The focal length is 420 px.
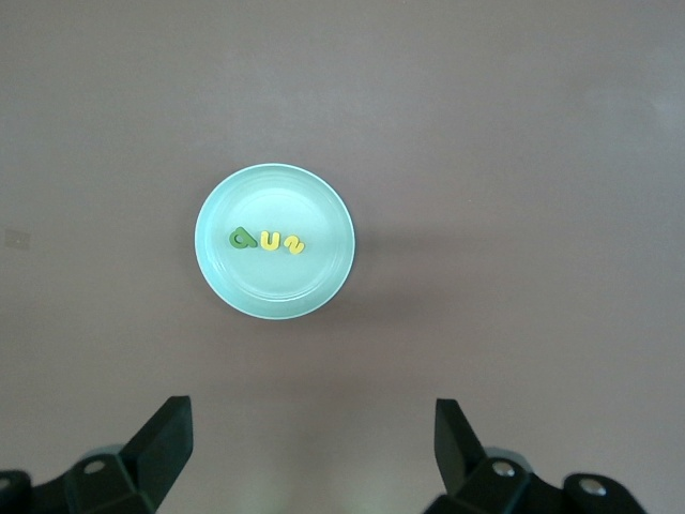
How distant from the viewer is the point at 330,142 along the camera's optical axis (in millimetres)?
520

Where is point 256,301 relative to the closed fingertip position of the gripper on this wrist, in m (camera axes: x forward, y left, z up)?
(0.383, 0.106, 0.003)

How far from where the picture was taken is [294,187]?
0.523m

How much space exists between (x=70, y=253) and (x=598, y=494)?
606 mm

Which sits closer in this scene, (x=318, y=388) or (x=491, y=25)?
(x=491, y=25)

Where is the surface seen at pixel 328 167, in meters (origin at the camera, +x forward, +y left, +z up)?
(0.526, 0.022, 0.116)

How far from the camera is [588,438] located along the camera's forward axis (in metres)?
0.635

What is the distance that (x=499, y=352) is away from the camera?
0.595m

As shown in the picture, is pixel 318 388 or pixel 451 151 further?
pixel 318 388

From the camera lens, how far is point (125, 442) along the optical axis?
59.3 centimetres

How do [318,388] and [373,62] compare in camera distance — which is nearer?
[373,62]

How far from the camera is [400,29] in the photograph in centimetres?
49.6

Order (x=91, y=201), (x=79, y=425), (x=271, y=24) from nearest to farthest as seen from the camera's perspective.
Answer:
1. (x=271, y=24)
2. (x=91, y=201)
3. (x=79, y=425)

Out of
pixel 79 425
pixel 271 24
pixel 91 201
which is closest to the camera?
pixel 271 24

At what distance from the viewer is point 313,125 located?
515 millimetres

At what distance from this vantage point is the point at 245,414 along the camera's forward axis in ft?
1.952

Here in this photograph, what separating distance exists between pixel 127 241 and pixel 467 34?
499 mm

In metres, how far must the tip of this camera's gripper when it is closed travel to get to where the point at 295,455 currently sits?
0.510

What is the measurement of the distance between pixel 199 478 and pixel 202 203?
0.409 m

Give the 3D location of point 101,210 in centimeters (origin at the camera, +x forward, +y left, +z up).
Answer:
(52.2, 31.0, 6.1)

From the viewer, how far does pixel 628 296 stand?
58.8cm

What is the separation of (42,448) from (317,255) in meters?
0.485

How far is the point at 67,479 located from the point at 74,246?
1.694 feet

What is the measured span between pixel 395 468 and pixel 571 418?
10.95 inches

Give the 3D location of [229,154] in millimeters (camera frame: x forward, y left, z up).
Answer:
(516, 144, 130)

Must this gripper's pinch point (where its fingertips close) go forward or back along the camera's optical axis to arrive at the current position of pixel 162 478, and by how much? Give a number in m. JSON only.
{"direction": "back", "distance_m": 0.039}

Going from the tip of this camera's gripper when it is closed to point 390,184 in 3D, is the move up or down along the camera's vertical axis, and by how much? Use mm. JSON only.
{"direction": "up", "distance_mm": 155}
